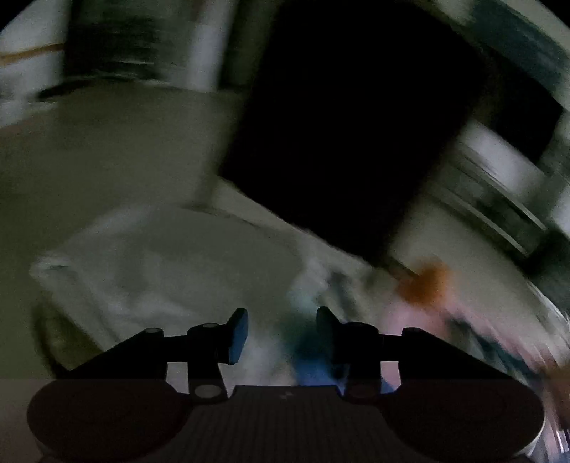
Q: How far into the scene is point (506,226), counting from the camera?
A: Approximately 1.60 m
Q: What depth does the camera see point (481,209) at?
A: Approximately 1.64 m
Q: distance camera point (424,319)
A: Approximately 0.38 m
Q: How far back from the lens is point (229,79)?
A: Approximately 2.47 m
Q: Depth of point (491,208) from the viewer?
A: Approximately 1.68 m
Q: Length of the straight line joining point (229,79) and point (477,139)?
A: Approximately 2.55 m
